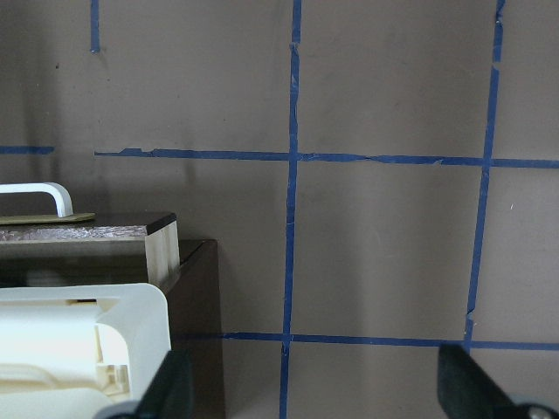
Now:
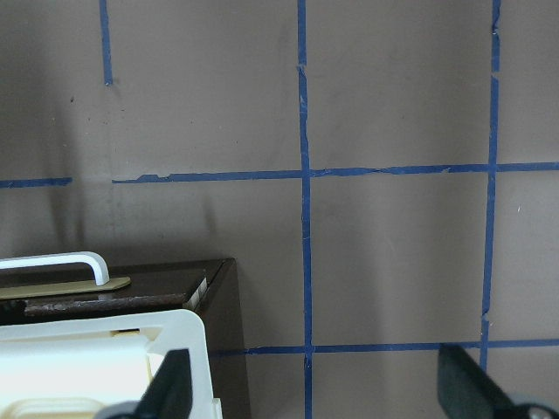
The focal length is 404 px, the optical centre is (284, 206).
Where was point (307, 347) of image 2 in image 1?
[286, 335]
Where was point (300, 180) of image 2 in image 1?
[286, 163]
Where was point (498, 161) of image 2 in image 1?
[493, 156]
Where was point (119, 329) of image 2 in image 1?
[76, 299]
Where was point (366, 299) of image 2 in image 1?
[348, 290]
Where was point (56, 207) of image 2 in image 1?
[36, 176]
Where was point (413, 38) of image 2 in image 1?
[413, 22]
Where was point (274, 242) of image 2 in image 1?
[257, 225]
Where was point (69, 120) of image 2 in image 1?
[53, 88]
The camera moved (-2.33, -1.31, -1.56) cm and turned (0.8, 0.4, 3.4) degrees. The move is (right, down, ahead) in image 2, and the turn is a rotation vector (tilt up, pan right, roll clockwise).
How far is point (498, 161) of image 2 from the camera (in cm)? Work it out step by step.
Same point in image 1: (493, 156)
Lens distortion: small
With the camera's turn undone = (493, 156) rotated by (-0.8, -0.4, -3.4) degrees = (486, 150)
Parallax in x = 486 - 498 = -12 px
Pixels from centre = 486 - 284 = 202 px
Depth = (focal length · move right - pixels from centre · move ahead) / parallax = (404 · (-2.33) - 202 · (-1.56)) / (-12) = (-941.32 - (-315.12)) / (-12) = -626.2 / (-12) = 52.2 cm
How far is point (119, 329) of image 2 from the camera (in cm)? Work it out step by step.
Same point in image 1: (76, 299)
Lens distortion: small
With the camera's turn undone = (76, 299) rotated by (-0.8, -0.4, -3.4) degrees = (78, 318)
Parallax in x = 78 - 119 = -41 px
Pixels from centre = 78 - 284 = -206 px
Depth = (focal length · move right - pixels from centre · move ahead) / parallax = (404 · (-2.33) - (-206) · (-1.56)) / (-41) = (-941.32 - 321.36) / (-41) = -1262.68 / (-41) = 30.8 cm
